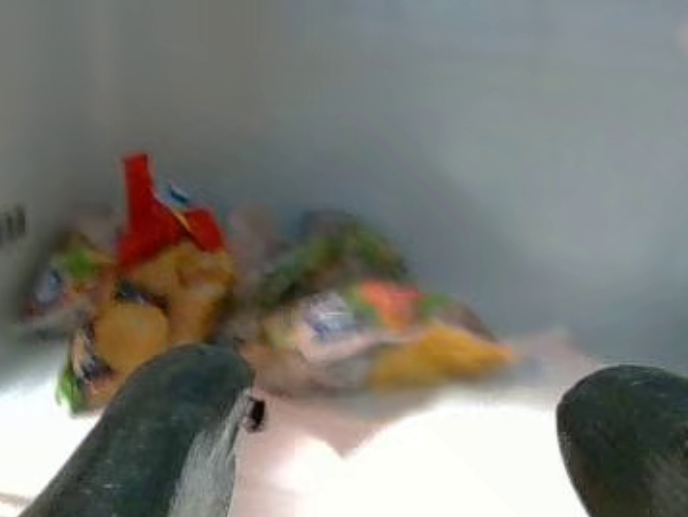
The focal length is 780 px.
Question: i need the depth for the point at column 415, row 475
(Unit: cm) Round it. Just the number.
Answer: 30

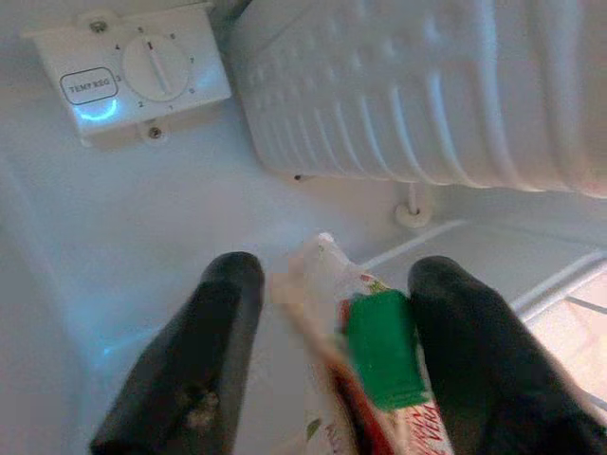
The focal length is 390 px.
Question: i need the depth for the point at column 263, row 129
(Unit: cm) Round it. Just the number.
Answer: 24

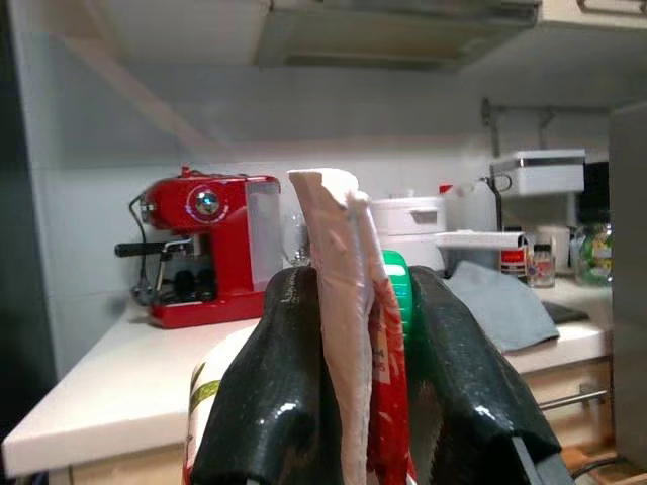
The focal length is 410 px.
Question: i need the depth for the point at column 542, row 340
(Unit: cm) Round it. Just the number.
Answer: 53

